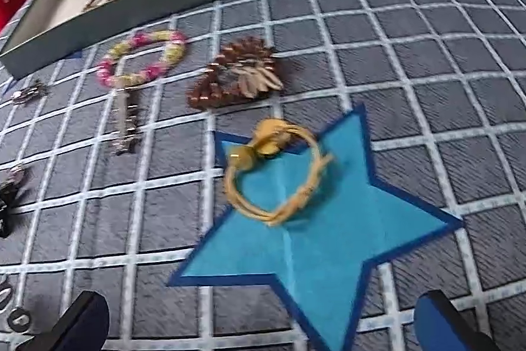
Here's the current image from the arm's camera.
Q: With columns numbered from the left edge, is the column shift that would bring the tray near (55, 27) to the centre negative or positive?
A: positive
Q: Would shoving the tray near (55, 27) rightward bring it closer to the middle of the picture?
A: yes
